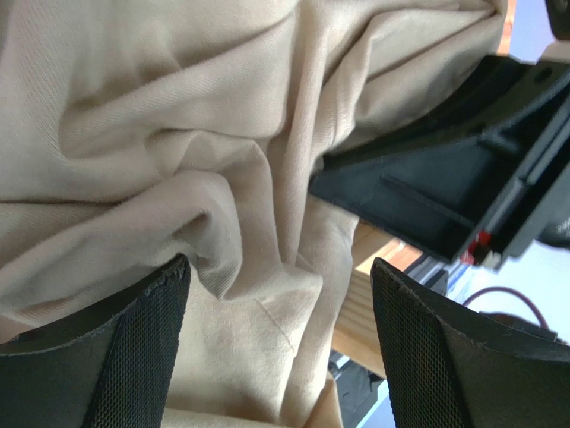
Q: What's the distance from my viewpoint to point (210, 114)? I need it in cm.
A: 12.9
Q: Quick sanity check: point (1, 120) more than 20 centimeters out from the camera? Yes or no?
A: No.
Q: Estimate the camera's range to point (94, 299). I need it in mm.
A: 112
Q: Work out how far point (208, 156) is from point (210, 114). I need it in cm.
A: 1.5
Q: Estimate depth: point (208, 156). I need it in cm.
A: 13.4
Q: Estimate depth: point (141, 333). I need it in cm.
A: 9.9
